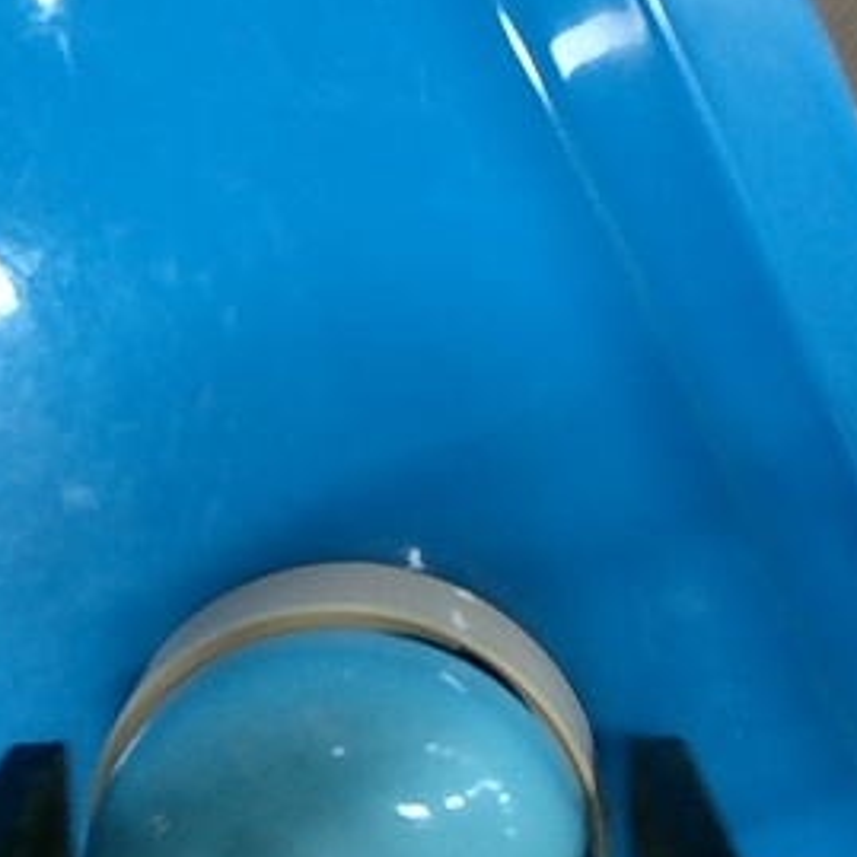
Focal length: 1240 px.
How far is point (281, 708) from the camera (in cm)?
12.9
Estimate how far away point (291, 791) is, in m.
0.124
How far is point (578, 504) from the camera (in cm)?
15.3
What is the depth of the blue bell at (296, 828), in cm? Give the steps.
True size ~ 5.6 cm
Endpoints: (87, 828), (603, 828)
Size in the image = 603 - 87 = 516 px
Distance from the camera = focal length * true size / size in the image = 1240 * 5.6 / 516 = 13.5 cm
